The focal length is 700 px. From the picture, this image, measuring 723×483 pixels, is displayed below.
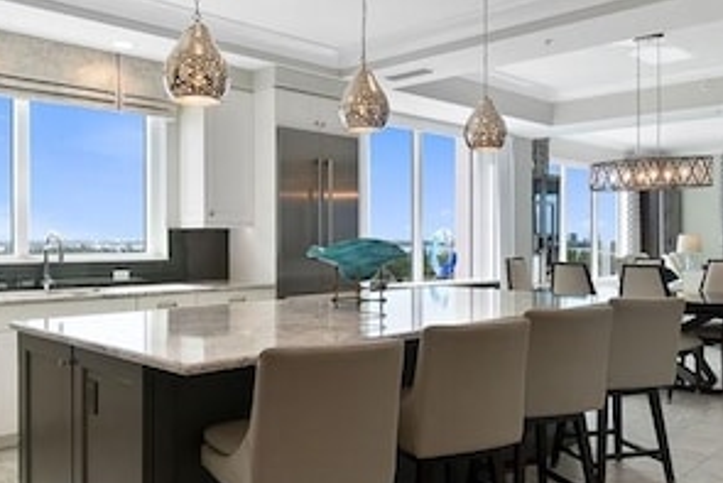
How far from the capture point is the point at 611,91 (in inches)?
307

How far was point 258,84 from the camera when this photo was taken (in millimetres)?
5693

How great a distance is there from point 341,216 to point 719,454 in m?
3.33

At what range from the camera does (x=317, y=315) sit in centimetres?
313

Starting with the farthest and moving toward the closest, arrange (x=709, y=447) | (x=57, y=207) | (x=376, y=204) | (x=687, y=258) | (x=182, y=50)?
1. (x=687, y=258)
2. (x=376, y=204)
3. (x=57, y=207)
4. (x=709, y=447)
5. (x=182, y=50)

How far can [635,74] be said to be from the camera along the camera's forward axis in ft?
23.0

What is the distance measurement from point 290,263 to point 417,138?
2.81m

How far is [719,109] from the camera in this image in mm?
7539

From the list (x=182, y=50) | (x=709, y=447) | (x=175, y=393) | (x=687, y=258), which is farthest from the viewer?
(x=687, y=258)

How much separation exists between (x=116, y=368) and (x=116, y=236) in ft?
11.1

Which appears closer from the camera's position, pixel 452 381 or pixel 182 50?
pixel 452 381

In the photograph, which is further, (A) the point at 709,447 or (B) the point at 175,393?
(A) the point at 709,447

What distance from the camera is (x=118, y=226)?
550 cm

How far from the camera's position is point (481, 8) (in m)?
4.69

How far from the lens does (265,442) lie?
1893 millimetres

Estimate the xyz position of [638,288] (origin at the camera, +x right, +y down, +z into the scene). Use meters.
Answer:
(2.35, 0.40, 5.99)

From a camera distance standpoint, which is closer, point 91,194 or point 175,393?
point 175,393

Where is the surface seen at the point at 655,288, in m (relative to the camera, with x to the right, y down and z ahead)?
(2.44, 0.39, 5.86)

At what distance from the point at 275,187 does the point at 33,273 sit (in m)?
1.87

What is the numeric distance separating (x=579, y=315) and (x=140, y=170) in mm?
3959

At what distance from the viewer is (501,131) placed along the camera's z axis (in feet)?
14.4

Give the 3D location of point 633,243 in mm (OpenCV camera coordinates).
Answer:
(4710, 47, 12221)

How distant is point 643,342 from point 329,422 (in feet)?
6.73
